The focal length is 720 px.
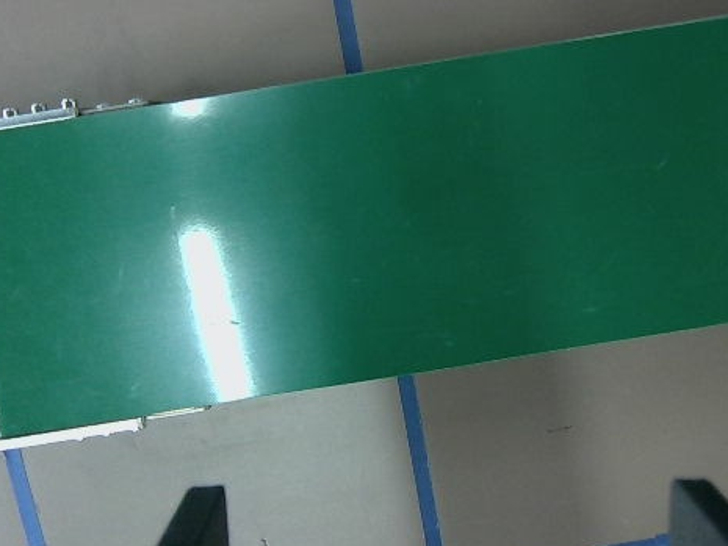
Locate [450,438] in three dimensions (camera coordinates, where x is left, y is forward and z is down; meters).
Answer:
(-0.052, 0.444, 0.101)

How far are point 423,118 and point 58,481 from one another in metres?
0.312

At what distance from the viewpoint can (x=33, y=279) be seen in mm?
360

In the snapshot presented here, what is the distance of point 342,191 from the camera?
351mm

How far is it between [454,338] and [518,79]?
131 mm

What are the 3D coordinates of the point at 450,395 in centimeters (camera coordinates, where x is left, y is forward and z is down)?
(-5.2, 43.9, 7.3)

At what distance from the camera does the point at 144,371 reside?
0.367 metres

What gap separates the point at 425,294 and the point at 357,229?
0.047 metres

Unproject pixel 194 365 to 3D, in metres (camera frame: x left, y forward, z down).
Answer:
(0.084, 0.366, 0.046)

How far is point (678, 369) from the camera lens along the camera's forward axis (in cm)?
43.4

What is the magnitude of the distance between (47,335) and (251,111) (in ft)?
0.491

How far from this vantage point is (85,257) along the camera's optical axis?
1.174 ft

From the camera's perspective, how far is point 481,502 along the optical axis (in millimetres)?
451

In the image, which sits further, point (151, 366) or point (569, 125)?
point (151, 366)

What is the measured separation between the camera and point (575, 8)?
0.397m

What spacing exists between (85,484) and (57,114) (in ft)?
0.759

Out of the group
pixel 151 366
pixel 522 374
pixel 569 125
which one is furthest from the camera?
pixel 522 374

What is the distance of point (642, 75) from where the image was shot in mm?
339

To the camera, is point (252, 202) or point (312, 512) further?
point (312, 512)

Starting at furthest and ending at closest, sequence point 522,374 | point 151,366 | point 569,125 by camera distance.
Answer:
point 522,374 → point 151,366 → point 569,125

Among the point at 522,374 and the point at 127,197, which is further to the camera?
the point at 522,374

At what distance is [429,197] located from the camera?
1.151ft

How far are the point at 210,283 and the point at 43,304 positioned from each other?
8.3 cm
